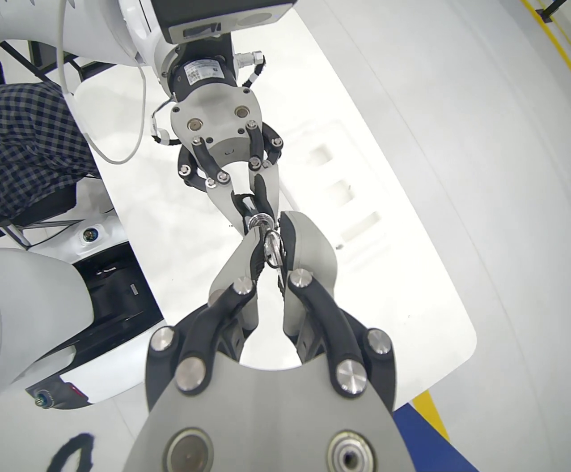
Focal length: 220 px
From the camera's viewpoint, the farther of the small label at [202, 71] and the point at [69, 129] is the point at [69, 129].
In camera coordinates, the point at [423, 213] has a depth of 117.9cm.
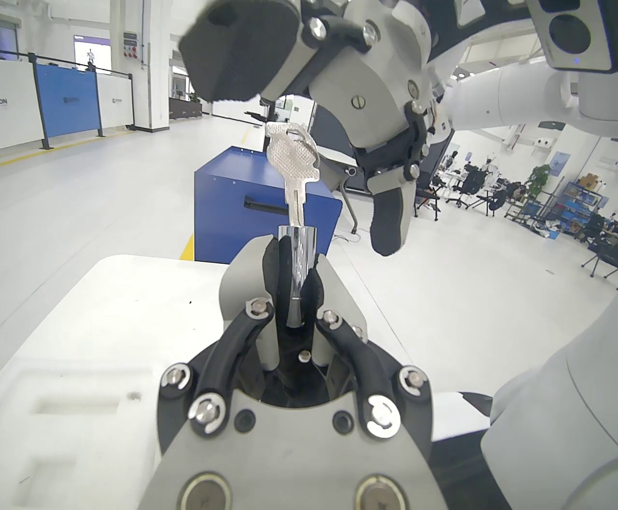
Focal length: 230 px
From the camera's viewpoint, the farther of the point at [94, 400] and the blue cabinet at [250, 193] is the blue cabinet at [250, 193].
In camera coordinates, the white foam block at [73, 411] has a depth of 25.4cm.
